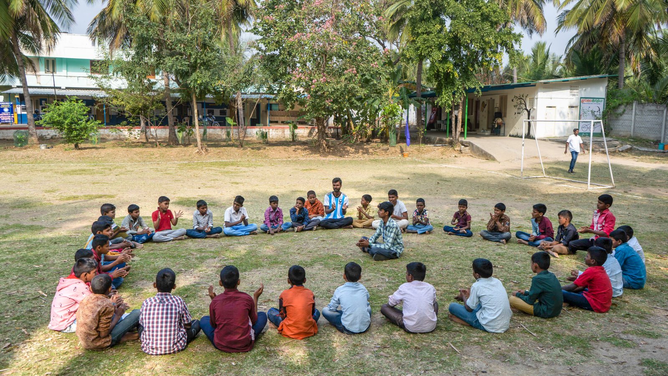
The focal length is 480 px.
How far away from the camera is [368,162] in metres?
23.2

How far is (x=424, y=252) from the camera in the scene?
814 centimetres

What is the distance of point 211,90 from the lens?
2428 centimetres

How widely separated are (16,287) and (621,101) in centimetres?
2960

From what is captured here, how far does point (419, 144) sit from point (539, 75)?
1728cm

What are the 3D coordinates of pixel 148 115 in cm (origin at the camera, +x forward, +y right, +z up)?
(2730, -1056, 410)

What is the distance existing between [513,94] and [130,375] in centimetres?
2943

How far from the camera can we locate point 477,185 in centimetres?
1581

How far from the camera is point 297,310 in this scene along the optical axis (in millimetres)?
4859

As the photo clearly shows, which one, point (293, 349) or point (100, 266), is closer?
point (293, 349)

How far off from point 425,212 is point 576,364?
5230 mm

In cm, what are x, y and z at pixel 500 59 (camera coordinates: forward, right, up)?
(2389, 829, 642)

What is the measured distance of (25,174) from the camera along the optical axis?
56.6 ft

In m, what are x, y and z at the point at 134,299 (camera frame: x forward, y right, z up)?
(5.90, -2.46, -1.37)

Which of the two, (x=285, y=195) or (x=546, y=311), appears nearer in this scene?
(x=546, y=311)

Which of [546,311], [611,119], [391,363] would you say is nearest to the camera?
[391,363]

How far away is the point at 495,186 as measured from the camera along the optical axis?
15.7 metres

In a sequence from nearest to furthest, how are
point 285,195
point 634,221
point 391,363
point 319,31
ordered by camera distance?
point 391,363
point 634,221
point 285,195
point 319,31

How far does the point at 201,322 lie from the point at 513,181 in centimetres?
1419

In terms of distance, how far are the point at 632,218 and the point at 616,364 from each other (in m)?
7.57

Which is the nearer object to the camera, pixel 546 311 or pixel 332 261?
pixel 546 311

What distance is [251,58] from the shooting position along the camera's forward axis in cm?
2447

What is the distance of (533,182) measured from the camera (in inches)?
642
